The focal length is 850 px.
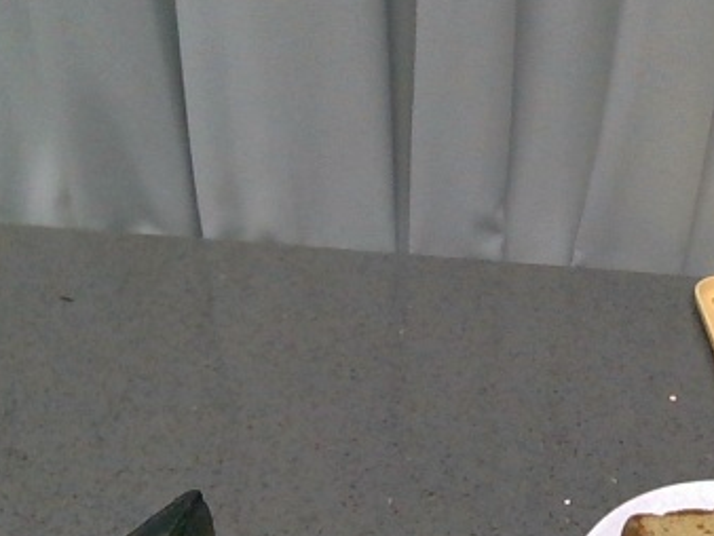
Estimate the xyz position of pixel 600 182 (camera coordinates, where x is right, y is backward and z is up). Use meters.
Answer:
(0.199, -0.679, 0.070)

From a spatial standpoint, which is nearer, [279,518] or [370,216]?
[279,518]

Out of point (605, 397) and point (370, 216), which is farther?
point (370, 216)

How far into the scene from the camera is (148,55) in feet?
2.391

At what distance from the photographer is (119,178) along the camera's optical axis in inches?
30.95

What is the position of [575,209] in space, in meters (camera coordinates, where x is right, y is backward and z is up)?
(0.185, -0.704, 0.049)

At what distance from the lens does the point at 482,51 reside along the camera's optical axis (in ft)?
2.142

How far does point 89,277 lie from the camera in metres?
0.732

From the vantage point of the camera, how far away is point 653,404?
0.545 metres

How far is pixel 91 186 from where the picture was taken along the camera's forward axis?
31.05 inches

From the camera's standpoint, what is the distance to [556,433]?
1.703 ft

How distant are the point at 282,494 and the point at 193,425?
9.3 centimetres

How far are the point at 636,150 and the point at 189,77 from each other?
36.3 centimetres

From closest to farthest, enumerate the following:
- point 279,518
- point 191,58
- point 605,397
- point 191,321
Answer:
point 279,518 → point 605,397 → point 191,321 → point 191,58

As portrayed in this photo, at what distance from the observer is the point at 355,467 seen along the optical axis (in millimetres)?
496

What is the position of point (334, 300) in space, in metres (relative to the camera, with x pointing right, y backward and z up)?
(-0.016, -0.689, -0.027)

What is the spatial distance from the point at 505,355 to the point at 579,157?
0.614ft

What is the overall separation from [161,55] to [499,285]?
1.083 ft

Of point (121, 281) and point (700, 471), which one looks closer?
point (700, 471)

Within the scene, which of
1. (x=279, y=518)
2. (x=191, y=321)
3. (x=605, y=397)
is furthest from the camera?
(x=191, y=321)

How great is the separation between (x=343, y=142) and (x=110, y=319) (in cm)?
23.0

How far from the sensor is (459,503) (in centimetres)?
46.5

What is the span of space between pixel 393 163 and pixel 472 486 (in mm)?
327
